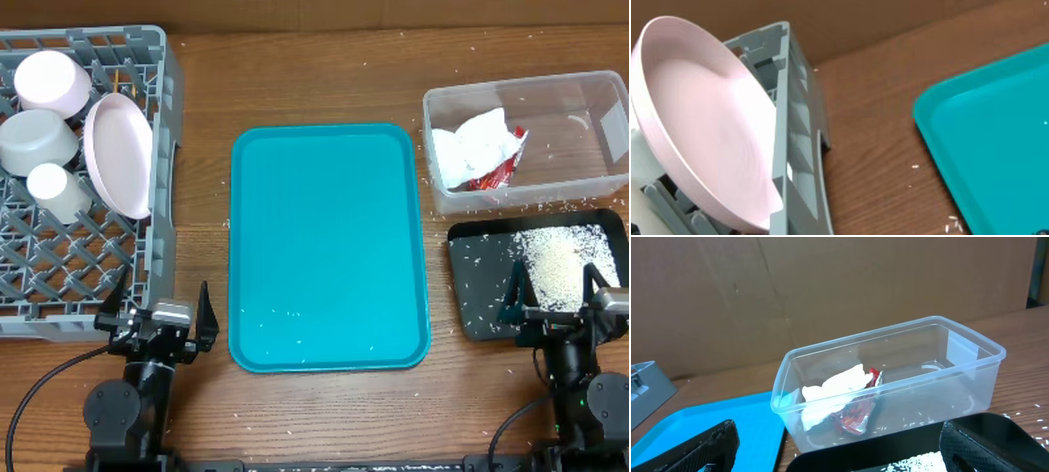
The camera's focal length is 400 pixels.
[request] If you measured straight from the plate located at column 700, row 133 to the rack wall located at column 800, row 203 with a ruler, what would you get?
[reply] roughly 9.5 centimetres
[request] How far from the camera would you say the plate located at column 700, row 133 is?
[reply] roughly 28.3 centimetres
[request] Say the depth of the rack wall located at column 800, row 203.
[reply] roughly 24.0 centimetres
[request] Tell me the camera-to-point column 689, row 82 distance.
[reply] roughly 31.0 centimetres
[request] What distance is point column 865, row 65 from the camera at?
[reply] roughly 55.5 centimetres
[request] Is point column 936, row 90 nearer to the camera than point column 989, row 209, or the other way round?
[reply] point column 989, row 209
